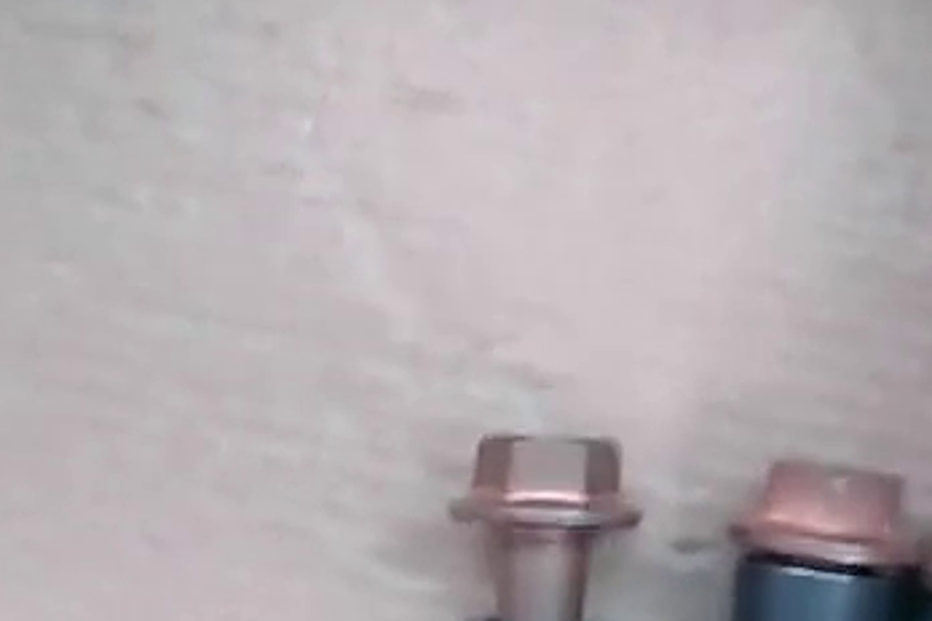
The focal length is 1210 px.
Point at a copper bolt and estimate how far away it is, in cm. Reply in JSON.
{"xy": [834, 515], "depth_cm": 13.3}
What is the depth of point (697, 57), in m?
0.154
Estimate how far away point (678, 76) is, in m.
0.155
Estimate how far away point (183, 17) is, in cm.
16.2
